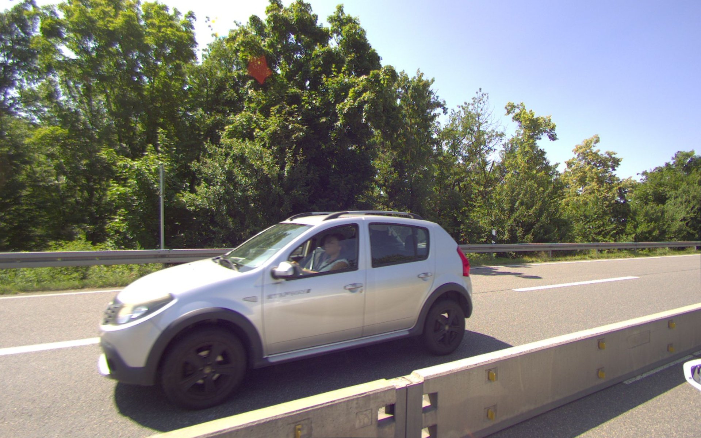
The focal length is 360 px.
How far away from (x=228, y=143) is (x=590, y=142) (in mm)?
30667

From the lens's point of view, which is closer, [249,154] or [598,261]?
[249,154]

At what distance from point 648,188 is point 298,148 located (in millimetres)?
34977

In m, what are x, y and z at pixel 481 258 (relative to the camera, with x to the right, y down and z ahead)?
(1.60, 0.44, 4.49)

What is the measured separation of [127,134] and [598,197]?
32816 millimetres

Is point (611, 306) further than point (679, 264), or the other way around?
point (679, 264)

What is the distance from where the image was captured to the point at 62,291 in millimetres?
7096

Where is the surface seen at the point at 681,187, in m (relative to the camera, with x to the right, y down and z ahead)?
(28.78, -2.86, 31.52)

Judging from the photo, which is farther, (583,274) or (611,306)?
(583,274)

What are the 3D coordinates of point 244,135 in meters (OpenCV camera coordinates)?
(-4.48, -3.39, 14.77)

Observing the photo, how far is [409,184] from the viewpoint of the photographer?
704 inches

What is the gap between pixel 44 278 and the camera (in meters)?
9.04

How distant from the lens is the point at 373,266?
371 cm

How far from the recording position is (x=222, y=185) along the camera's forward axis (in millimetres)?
14175

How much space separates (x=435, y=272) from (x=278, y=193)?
419 inches

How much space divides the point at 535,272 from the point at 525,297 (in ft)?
15.0

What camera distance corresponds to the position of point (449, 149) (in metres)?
37.2

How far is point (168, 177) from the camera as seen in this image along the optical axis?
45.5 ft

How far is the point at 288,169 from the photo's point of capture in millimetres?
13344

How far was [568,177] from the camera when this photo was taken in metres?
31.5

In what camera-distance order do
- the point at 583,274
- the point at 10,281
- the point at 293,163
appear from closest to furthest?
the point at 10,281 → the point at 583,274 → the point at 293,163

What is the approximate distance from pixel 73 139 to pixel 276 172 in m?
10.4

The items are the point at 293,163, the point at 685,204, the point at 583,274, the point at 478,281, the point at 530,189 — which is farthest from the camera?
the point at 685,204
